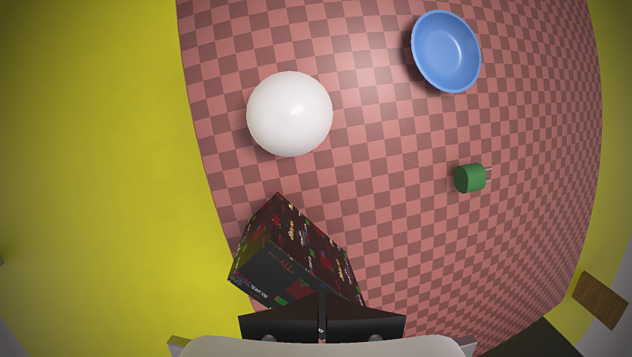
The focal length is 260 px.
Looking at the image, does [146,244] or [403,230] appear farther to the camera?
[146,244]

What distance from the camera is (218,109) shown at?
8.07 inches

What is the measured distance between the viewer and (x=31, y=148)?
758mm

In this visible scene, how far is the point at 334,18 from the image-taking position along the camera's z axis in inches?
7.60

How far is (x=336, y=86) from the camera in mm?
210

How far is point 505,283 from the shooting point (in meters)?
0.30

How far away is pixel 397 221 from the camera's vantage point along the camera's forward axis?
0.25m

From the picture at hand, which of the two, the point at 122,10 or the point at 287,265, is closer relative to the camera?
the point at 287,265

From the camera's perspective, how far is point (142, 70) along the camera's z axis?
2.538 ft

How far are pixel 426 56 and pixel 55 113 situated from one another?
1.47 m

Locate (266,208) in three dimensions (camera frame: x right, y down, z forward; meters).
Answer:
(-0.042, 0.025, 0.213)

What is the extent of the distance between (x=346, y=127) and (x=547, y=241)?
1.308ft

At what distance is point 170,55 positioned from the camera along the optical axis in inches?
30.48

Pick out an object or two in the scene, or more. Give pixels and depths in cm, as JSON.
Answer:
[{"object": "bowl", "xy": [446, 51], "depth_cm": 20.4}, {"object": "plug", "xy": [470, 177], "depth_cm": 21.6}, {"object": "box", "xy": [290, 260], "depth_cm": 14.5}, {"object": "ball", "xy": [289, 113], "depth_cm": 15.1}]

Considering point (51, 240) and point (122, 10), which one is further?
point (51, 240)

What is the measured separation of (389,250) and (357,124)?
13.6 cm

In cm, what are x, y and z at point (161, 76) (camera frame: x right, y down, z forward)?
(-58.1, -38.5, 79.1)

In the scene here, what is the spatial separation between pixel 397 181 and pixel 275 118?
139 mm
